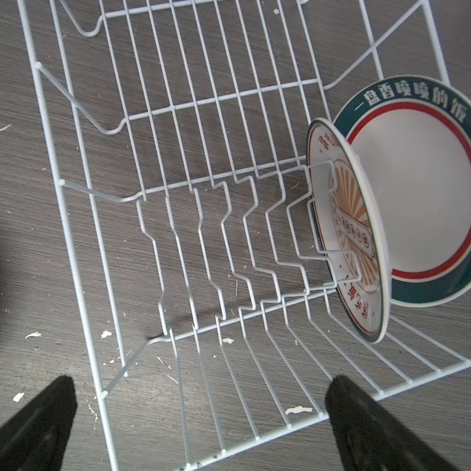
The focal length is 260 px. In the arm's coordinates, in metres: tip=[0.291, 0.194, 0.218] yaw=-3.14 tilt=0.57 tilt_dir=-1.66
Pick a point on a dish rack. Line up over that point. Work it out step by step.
Dish rack: at (211, 122)
Spot straight below the gripper: (196, 305)
Error right in the picture ≈ 0.014 m
Error up in the picture ≈ 0.201 m
Picture right, in the arm's axes = (cos(yaw), sin(yaw)) = (cos(-3.14), sin(-3.14)) = (-1.000, -0.002)
Picture up, in the arm's axes = (-sin(yaw), cos(yaw)) = (0.002, -1.000)
Move = error right × picture right + error up × picture up = 0.014 × (-1.000, -0.002) + 0.201 × (0.002, -1.000) = (-0.014, -0.201) m
Goal = tip + move = (0.291, 0.194) + (-0.014, -0.201) = (0.277, -0.007) m
Distance to move = √((-0.014)² + (-0.201)²) = 0.201 m
Lined up before moving (within 0.02 m)? 0.201 ≥ 0.02, so no
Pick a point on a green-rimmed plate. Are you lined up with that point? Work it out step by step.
Green-rimmed plate: at (423, 195)
Spot straight below the gripper: (196, 305)
Error right in the picture ≈ 0.172 m
Error up in the picture ≈ 0.095 m
Picture right, in the arm's axes = (cos(yaw), sin(yaw)) = (cos(-3.14), sin(-3.14)) = (-1.000, -0.002)
Picture up, in the arm's axes = (-sin(yaw), cos(yaw)) = (0.002, -1.000)
Move = error right × picture right + error up × picture up = 0.172 × (-1.000, -0.002) + 0.095 × (0.002, -1.000) = (-0.172, -0.095) m
Goal = tip + move = (0.291, 0.194) + (-0.172, -0.095) = (0.119, 0.099) m
Distance to move = √((-0.172)² + (-0.095)²) = 0.196 m
Lined up (within 0.02 m)? 0.196 ≥ 0.02, so no
